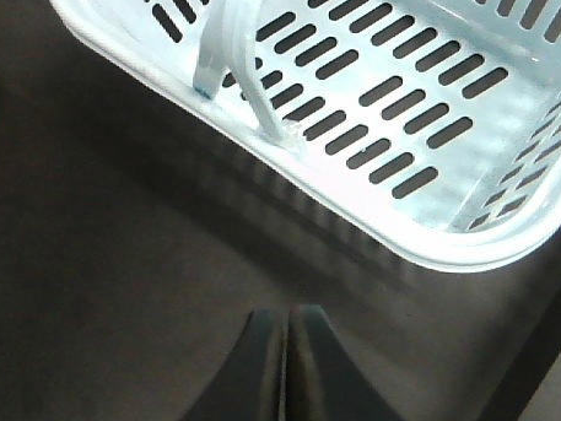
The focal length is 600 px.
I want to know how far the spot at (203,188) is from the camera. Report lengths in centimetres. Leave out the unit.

41.5

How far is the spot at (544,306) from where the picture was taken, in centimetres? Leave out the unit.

36.7

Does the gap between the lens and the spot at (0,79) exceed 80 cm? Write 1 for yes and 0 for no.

0

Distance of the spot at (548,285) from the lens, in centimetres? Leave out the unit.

36.9

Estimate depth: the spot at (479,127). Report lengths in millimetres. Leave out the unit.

393

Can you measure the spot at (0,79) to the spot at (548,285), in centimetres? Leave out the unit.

40.9

